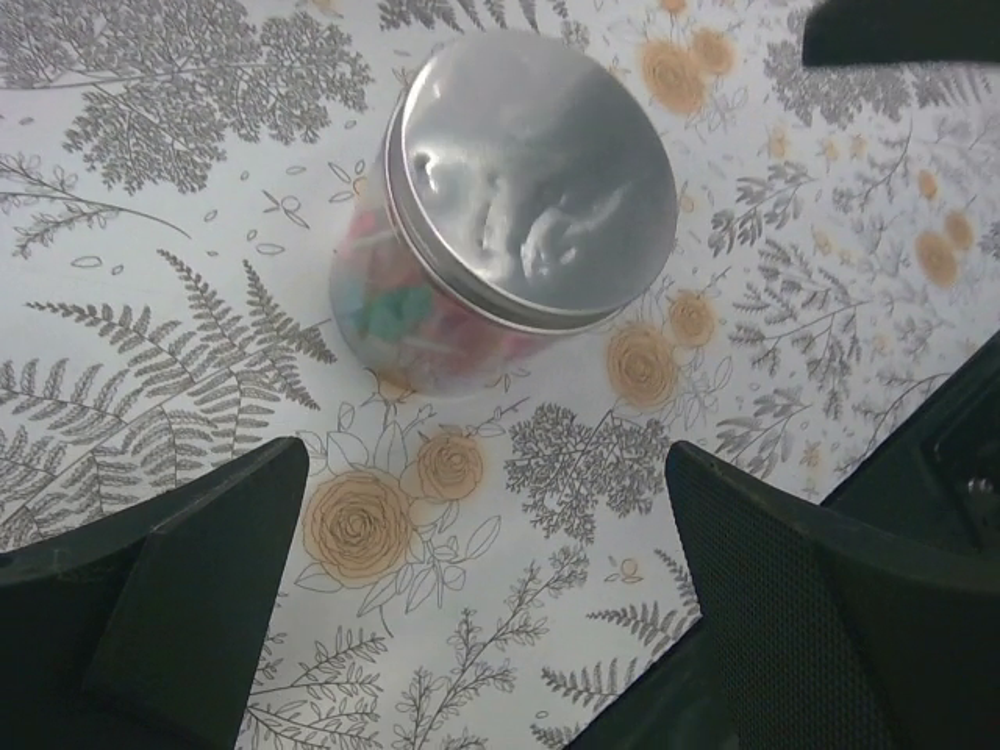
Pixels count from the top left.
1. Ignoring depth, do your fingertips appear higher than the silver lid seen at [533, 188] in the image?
No.
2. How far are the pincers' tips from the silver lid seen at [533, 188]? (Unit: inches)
Something like 2.7 inches.
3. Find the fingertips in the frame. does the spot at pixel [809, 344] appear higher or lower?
The spot at pixel [809, 344] is higher in the frame.
